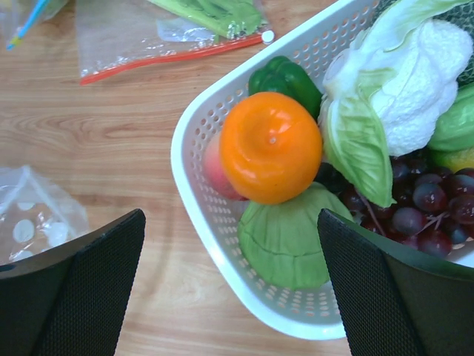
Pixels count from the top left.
Input: How far past the fingertips, in the pointing direction, is the green cabbage @ 278,236 in cm? Format: JSON
Output: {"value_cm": 2.6}
Input: Give the horizontal offset in the image from the fingertips to the green cabbage @ 278,236. (in cm) Format: JSON Positive means right.
Output: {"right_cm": 3.5}
Input: Which do the jaws come closer to, the white basket @ 305,314 or the green pepper @ 284,77? Format: JSON
Output: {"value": "white basket"}
Input: Q: how far are the fingertips from the bag @ 124,35 in cm? Format: JSON
Output: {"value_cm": 35.8}
